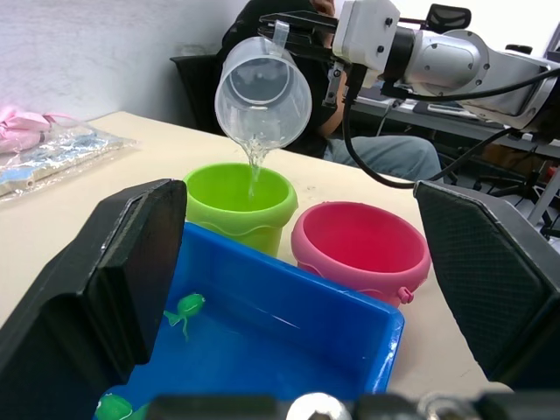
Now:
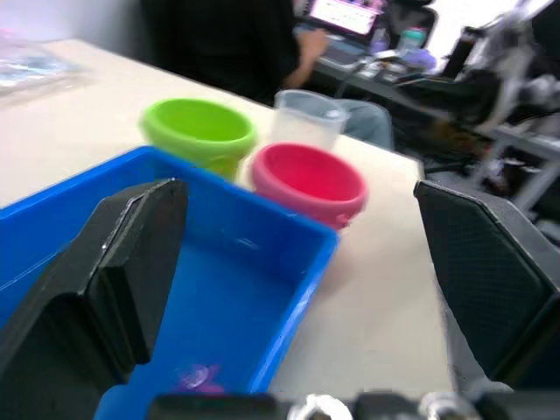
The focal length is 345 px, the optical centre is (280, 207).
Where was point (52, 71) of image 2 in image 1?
[97, 146]
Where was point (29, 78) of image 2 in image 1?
[77, 156]
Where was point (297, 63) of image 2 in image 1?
[333, 107]
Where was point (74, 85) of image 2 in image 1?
[117, 157]
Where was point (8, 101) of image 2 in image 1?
[57, 181]
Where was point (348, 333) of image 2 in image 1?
out of view
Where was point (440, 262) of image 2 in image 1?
on the gripper
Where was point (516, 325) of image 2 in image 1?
on the gripper
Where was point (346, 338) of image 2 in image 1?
out of view
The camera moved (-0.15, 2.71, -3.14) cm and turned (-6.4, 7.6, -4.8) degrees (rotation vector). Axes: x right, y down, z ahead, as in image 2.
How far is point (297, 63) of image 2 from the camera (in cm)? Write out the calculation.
Same point in image 1: (333, 107)
Lens distortion: small
Without the rotation = (333, 107) rotated by (6.4, -7.6, 4.8) degrees = (298, 68)
Disparity in y = 68 - 63 = 5 px, too small to triangulate
Estimated depth ≈ 103.6 cm
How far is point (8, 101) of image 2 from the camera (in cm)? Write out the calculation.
Same point in image 1: (57, 181)
Lens distortion: too large to triangulate
Estimated depth ≈ 47.0 cm
